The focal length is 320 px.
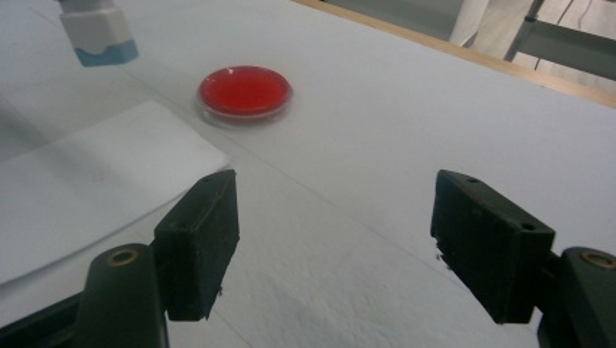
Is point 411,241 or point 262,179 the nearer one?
point 411,241

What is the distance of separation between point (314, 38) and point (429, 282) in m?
0.317

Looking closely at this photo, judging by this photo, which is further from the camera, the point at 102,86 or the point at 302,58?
the point at 302,58

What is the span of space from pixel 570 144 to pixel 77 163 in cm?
38.5

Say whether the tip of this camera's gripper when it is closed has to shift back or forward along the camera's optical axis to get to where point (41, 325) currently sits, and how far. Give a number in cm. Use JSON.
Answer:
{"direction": "back", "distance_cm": 5.9}

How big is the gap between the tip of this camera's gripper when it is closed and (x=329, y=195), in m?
0.095

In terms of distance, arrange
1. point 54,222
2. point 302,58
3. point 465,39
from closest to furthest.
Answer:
point 54,222, point 302,58, point 465,39

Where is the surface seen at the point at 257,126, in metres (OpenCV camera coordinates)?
(-0.040, -0.037, 0.253)

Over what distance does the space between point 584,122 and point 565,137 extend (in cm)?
4.2

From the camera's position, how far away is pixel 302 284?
0.161 m

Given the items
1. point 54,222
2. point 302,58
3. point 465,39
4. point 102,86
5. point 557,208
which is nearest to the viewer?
point 54,222

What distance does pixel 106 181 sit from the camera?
200mm

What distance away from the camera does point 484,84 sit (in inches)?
13.09

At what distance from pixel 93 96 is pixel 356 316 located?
0.887 ft

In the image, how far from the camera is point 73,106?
25.4 cm

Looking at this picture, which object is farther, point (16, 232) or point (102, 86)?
point (102, 86)

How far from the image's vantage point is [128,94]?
271 millimetres

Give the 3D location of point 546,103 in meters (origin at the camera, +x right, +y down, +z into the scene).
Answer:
(0.242, -0.071, 0.316)

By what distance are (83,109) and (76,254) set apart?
14.2 centimetres

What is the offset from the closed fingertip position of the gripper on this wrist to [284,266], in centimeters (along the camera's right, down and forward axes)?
(-2.1, 4.3, 5.6)

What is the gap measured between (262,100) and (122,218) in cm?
13.5

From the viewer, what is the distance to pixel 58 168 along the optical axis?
204 mm

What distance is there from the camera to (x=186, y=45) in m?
0.347

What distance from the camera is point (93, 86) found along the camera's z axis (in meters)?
0.276

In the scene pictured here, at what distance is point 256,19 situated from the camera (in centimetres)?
41.8

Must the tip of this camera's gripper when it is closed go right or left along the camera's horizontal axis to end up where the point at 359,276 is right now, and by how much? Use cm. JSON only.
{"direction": "right", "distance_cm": 1.9}

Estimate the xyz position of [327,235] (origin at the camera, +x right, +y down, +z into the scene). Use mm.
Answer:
(12, 36, 184)
